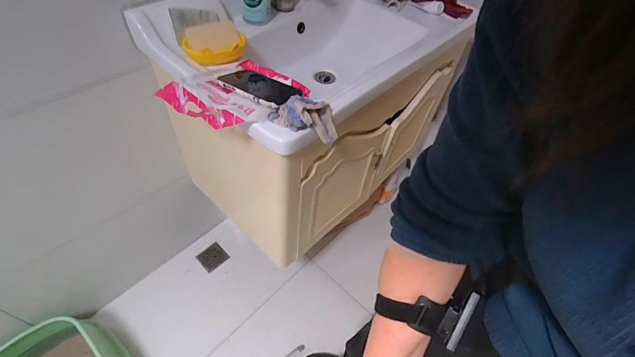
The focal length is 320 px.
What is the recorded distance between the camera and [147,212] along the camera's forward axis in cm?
111.3

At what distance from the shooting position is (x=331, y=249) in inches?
53.36

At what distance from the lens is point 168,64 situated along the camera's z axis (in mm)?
687

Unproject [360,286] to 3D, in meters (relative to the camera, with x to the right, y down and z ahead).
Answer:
(0.174, 0.435, 1.304)

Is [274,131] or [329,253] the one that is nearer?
[274,131]

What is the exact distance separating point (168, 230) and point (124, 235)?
156mm

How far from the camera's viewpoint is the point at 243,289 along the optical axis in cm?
124.6

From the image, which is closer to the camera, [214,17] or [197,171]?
[214,17]

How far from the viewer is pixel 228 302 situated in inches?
47.74

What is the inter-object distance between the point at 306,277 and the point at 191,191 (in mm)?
558

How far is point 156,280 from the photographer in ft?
3.917

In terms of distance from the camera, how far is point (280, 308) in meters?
1.235

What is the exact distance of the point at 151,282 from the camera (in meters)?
1.185

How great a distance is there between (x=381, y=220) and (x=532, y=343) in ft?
3.739

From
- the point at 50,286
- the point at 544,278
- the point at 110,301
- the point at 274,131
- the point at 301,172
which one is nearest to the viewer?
the point at 544,278

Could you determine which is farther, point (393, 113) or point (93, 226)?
point (93, 226)

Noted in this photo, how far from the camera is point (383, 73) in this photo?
68.8 centimetres

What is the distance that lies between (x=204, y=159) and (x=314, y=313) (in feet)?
2.412

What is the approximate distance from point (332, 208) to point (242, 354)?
2.106 feet

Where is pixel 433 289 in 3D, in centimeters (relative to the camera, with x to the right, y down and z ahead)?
(11.9, 11.4, 33.2)

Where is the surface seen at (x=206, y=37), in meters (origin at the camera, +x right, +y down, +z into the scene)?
(-0.253, -0.321, 0.734)

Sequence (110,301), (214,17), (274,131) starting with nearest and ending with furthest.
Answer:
(274,131) < (214,17) < (110,301)

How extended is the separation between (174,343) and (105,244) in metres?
0.405
